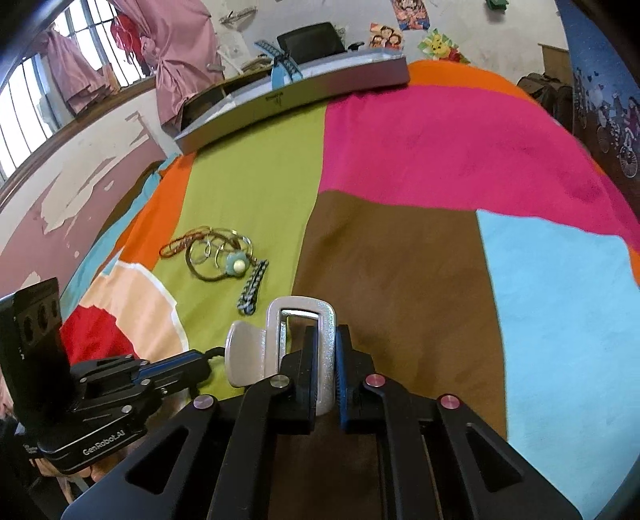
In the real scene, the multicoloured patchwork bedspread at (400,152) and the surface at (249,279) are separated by 6.4 inches, point to point.
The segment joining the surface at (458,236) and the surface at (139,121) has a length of 54.5 inches.
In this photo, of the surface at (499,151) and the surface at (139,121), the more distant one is the surface at (139,121).
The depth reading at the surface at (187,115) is 37.0 inches.
